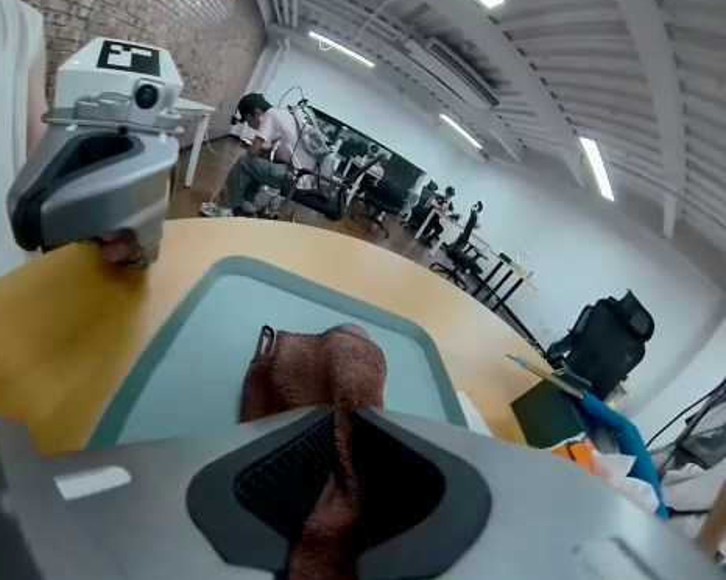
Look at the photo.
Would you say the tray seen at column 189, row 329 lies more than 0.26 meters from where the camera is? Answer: nope
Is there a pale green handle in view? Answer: nope
